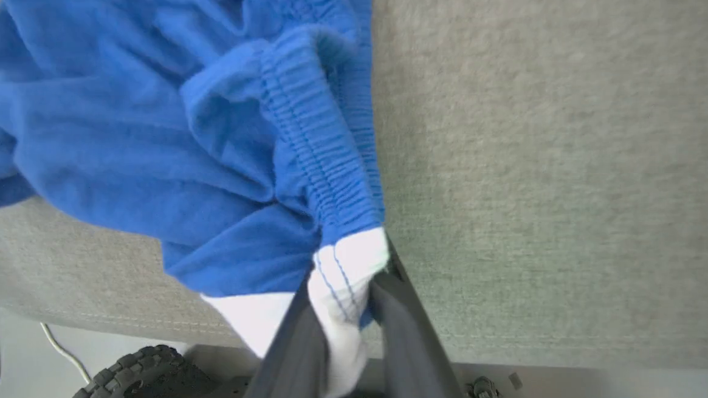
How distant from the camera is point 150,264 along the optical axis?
0.15 meters

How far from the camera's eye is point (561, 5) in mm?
93

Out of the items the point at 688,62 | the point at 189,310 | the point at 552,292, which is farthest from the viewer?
the point at 189,310

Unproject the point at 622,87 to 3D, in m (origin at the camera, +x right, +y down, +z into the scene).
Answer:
(0.085, -0.035, 0.090)

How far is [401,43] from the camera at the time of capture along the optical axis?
0.349 feet

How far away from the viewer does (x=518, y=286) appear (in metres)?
0.12

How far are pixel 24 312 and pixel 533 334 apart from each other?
0.32m

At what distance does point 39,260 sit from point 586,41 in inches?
11.37

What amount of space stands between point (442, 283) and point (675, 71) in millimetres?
104

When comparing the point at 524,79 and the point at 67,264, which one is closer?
the point at 524,79

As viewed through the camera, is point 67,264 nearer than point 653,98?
No

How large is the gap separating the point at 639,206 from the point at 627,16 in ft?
0.20

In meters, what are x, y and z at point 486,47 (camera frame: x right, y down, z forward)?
(0.045, -0.051, 0.100)

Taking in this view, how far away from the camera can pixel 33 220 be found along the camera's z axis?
168mm

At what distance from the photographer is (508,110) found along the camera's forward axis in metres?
0.10

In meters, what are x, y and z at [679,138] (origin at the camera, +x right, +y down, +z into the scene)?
(0.102, -0.019, 0.088)

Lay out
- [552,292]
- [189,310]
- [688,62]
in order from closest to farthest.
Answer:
[688,62] < [552,292] < [189,310]

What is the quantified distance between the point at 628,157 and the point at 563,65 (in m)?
0.04

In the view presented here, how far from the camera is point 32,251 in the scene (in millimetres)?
173

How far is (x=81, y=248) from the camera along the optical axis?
0.528 feet

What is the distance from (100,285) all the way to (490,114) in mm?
216

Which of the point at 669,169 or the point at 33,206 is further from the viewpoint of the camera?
the point at 33,206

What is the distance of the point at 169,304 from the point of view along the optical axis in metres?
0.16
